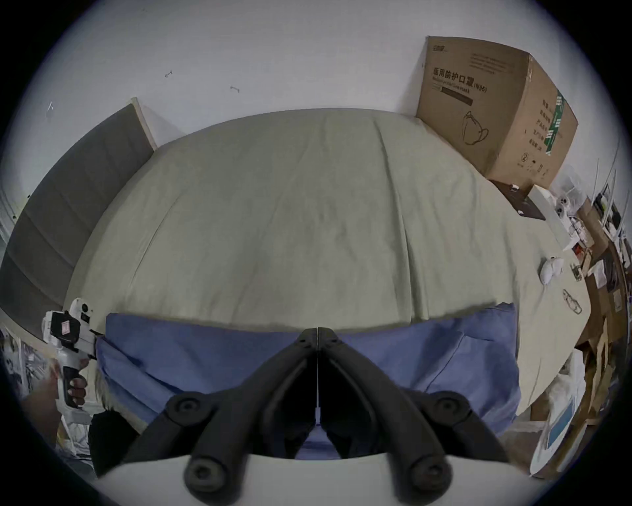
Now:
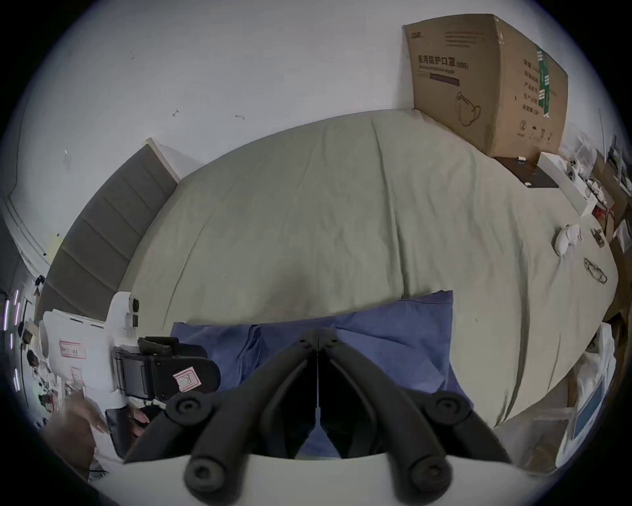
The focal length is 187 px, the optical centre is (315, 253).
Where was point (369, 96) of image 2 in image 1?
[374, 95]
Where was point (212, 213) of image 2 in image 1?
[188, 187]
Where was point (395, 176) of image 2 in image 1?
[400, 179]
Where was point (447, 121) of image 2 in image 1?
[449, 136]
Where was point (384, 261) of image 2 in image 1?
[391, 269]
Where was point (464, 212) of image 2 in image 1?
[466, 229]
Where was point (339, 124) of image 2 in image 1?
[340, 116]
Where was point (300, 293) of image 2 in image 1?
[294, 297]
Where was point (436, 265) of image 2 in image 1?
[443, 279]
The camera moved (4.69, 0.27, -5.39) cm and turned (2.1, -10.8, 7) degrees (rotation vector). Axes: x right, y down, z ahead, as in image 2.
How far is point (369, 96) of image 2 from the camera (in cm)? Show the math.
In image 1: (374, 95)
Lens distortion: too large to triangulate
Depth ≈ 70.6 cm
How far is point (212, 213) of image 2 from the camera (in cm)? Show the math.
In image 1: (188, 187)
Lens distortion: too large to triangulate
Depth ≈ 50.9 cm
